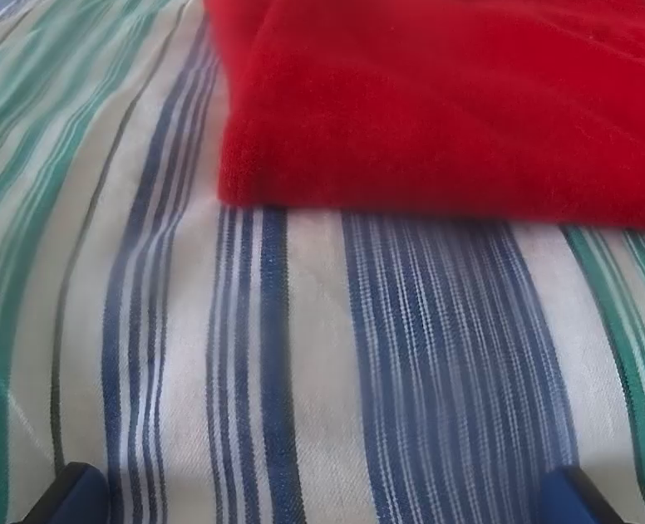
Q1. which one closer to camera, the striped bedspread at pixel [247, 406] or the surface at [457, 193]? (Use "NOT_FOUND" if it's out of view.)
A1. the striped bedspread at pixel [247, 406]

